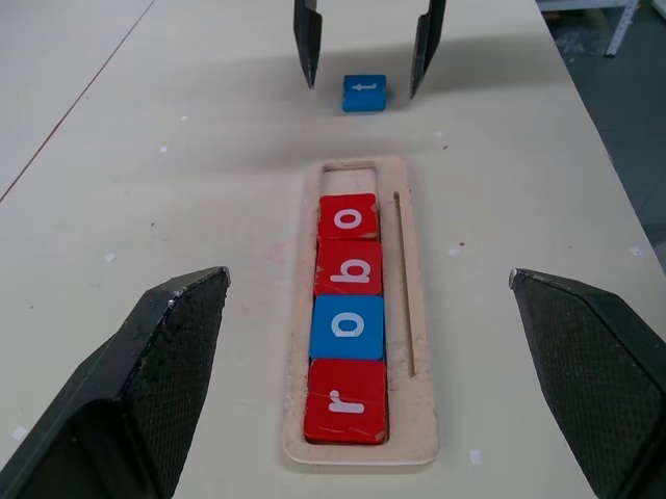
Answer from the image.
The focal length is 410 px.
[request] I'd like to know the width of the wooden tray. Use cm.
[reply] Around 5.7 cm.
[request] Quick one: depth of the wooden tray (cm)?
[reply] Around 15.2 cm.
